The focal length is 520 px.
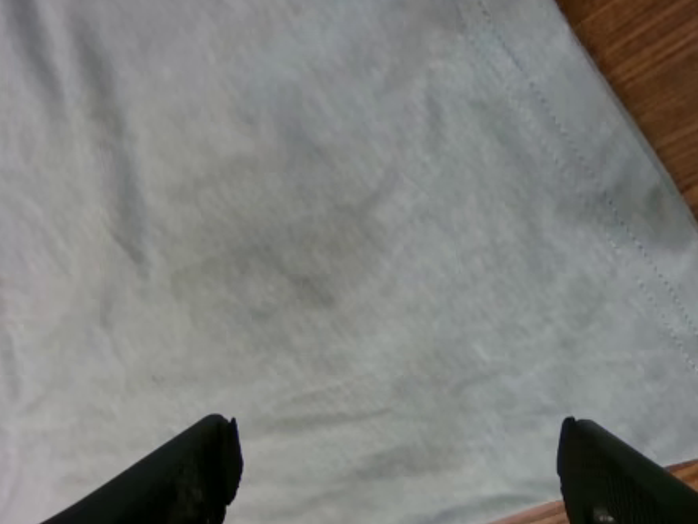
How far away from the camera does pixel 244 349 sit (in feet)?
0.68

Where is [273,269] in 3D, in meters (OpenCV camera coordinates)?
(-0.027, 0.003, 0.191)

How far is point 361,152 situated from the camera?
0.543 feet

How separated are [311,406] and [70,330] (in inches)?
4.51

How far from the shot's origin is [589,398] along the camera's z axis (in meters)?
0.17

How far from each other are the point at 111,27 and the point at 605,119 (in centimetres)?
16.4

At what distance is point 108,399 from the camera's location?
244 millimetres

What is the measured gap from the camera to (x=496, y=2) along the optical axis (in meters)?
0.14

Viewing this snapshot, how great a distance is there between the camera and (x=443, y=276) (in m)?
0.17

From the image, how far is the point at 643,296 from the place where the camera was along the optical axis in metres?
0.15

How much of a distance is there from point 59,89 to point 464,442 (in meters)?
0.20

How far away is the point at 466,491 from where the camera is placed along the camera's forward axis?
0.638 ft

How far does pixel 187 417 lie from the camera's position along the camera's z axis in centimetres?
23.1

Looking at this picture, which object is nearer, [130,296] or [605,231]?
[605,231]

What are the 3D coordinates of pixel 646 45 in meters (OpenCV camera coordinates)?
(0.080, -0.058, 0.129)

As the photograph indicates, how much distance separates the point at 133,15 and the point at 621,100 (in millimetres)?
158

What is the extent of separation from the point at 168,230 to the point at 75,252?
4.9cm

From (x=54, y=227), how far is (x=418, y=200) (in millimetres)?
153

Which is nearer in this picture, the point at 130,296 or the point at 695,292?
the point at 695,292

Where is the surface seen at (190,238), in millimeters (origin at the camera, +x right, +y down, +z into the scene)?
(-59, -9, 199)

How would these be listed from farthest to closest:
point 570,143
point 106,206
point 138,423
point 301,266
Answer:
1. point 138,423
2. point 106,206
3. point 301,266
4. point 570,143

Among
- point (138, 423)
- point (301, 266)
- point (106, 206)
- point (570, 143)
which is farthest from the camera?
point (138, 423)

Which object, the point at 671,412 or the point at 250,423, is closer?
the point at 671,412
